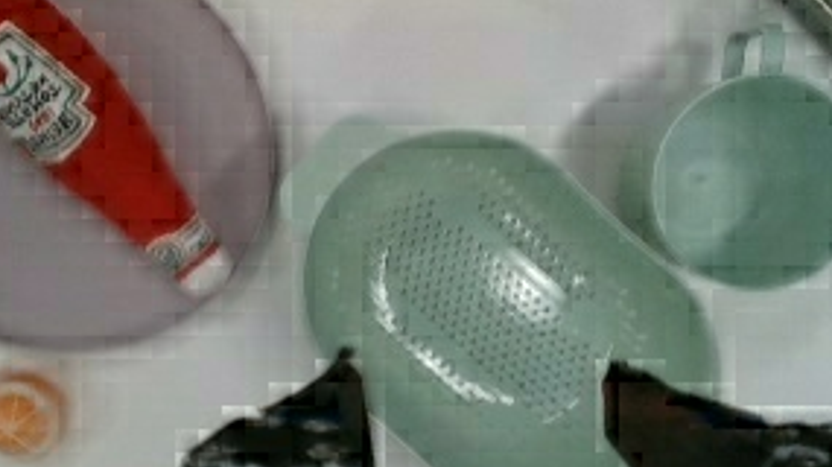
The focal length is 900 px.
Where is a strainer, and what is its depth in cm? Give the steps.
Pixel: (486, 287)
Edges: (382, 420), (588, 196)
Span in the image = √((588 − 382)² + (420 − 196)²) = 304 px
Actual span ≈ 17.6 cm
Depth = focal length × actual span ÷ span in the image = 900 × 17.6 ÷ 304 = 52.1 cm
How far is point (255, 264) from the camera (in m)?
0.58
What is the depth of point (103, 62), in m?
0.54
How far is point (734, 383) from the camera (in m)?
0.58
